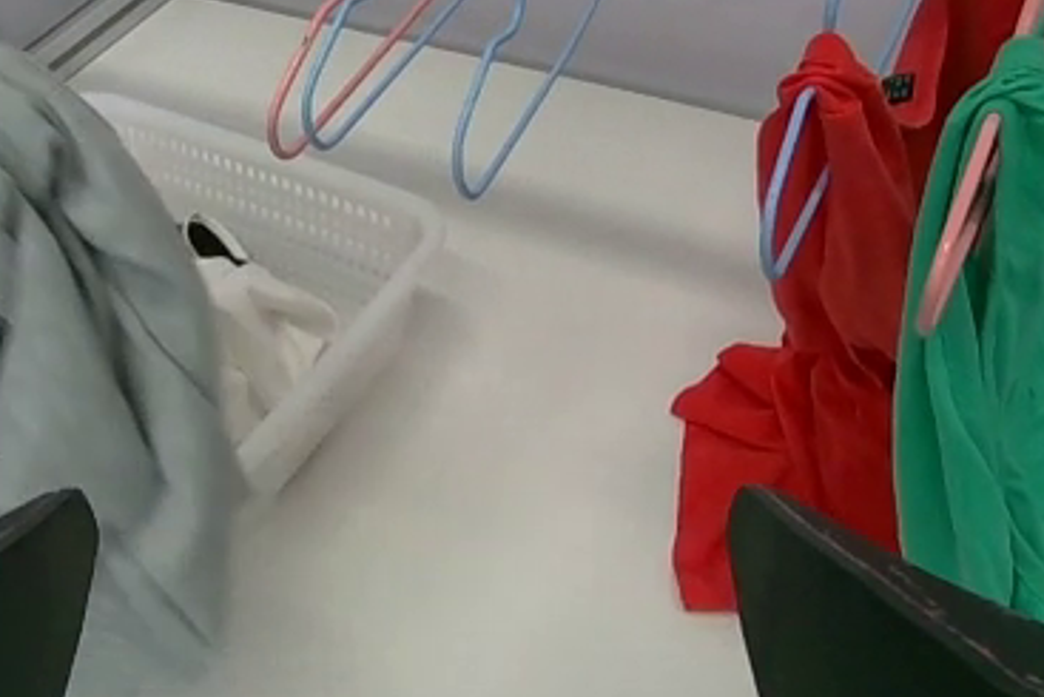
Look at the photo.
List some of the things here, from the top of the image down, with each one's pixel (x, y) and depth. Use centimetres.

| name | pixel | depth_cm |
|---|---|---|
| white plastic basket | [354, 243] | 73.5 |
| white cloth | [271, 334] | 65.2 |

